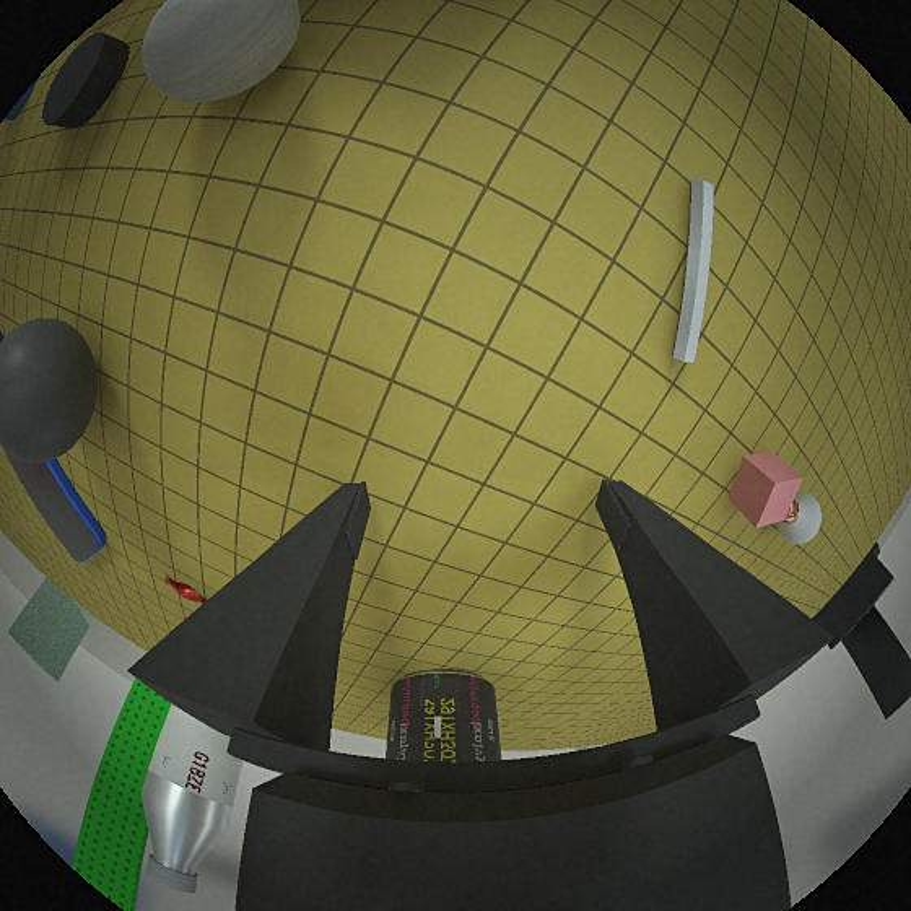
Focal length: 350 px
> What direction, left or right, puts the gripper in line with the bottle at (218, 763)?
left
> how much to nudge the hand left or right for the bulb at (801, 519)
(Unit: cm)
right by 15.6 cm
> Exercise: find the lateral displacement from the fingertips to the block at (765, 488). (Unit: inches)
right by 4.4 in
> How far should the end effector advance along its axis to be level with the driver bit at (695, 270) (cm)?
0.6 cm
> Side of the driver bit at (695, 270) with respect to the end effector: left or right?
right
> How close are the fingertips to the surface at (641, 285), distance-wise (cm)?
8.1 cm
